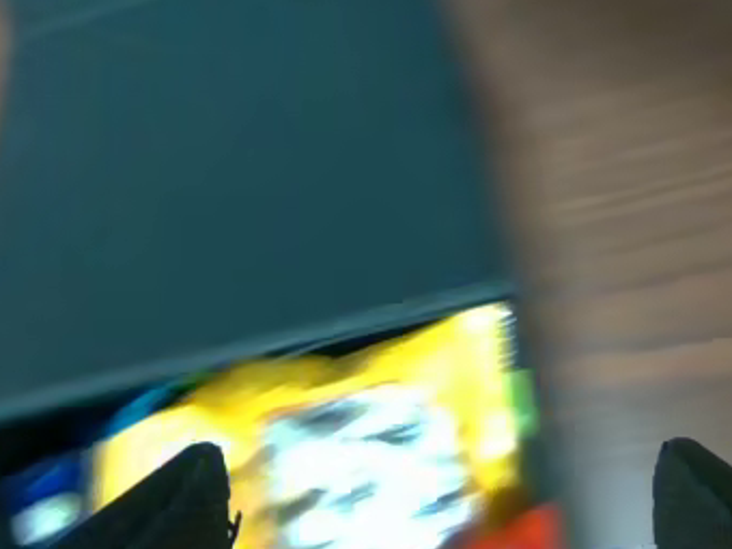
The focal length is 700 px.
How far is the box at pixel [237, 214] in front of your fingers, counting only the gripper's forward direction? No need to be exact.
The box at pixel [237, 214]: 16 cm.
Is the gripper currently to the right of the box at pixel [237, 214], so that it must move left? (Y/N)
Y.
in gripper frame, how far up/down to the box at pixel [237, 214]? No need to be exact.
The gripper should go 2 cm down.
